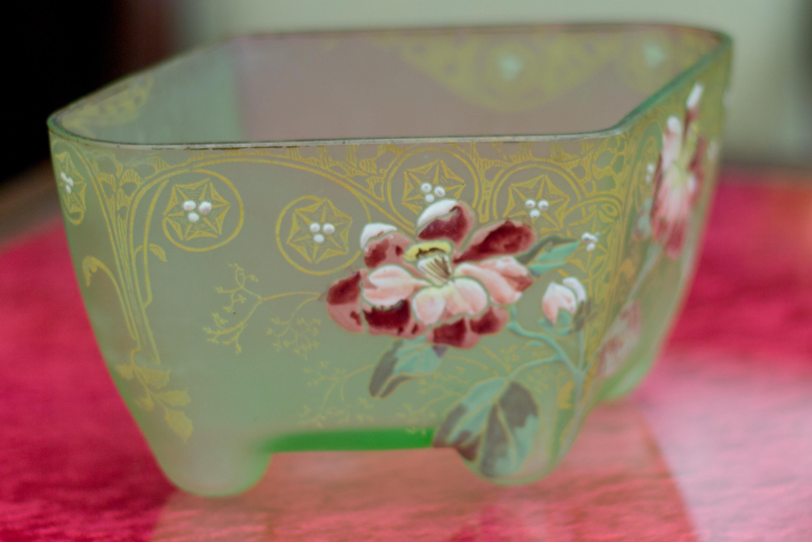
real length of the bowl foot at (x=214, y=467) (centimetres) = 2.1
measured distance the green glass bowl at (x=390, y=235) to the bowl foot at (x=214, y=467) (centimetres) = 6.3
